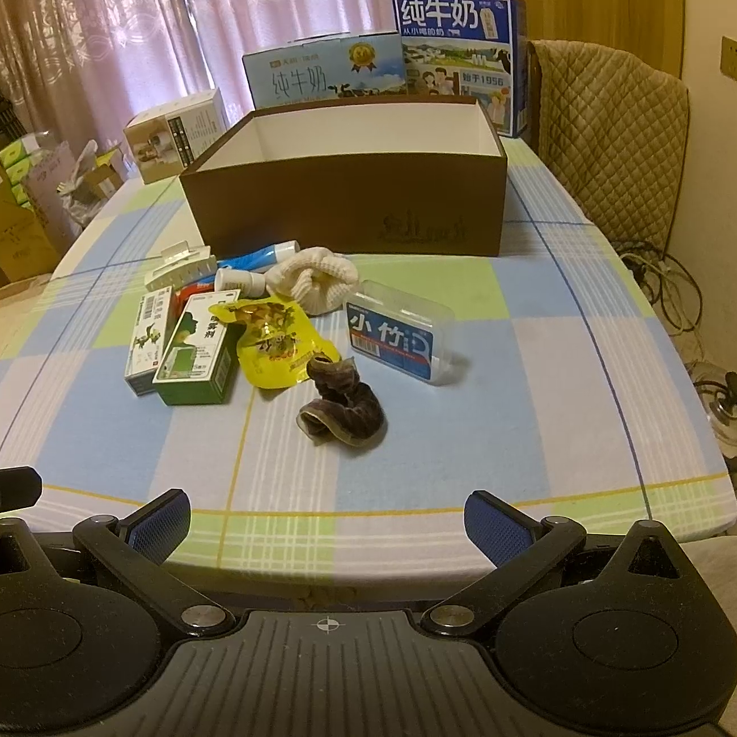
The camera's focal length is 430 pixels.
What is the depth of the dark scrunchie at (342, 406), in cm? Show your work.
Actual span ≈ 5.4 cm
Opposite edges: (337, 440), (353, 360)
Apparent span = √((353 − 337)² + (440 − 360)²) = 82 px
Distance = focal length × actual span / apparent span = 430 × 5.4 / 82 = 28.3 cm
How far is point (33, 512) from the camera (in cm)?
30.4
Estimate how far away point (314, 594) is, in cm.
25.5
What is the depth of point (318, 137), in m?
0.56
